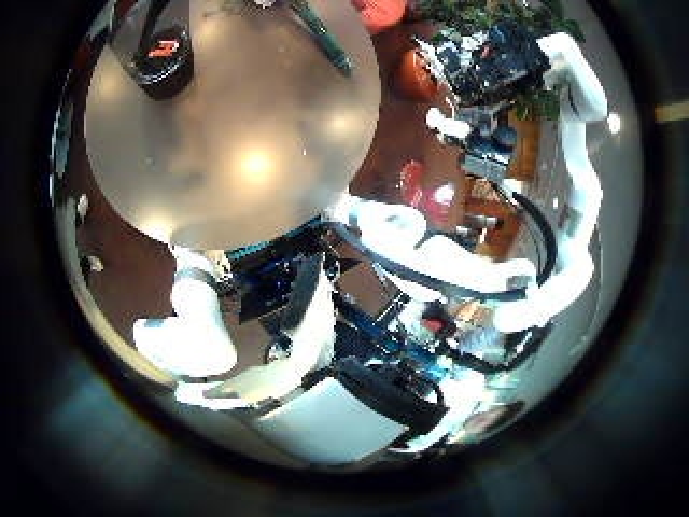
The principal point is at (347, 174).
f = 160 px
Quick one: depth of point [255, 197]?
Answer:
Around 327 millimeters.
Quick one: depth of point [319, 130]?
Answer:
Around 420 millimeters.
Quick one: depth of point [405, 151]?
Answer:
Around 2213 millimeters.
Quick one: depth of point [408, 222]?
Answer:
Around 363 millimeters.
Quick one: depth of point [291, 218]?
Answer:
Around 391 millimeters.
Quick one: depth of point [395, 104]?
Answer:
Around 1939 millimeters.
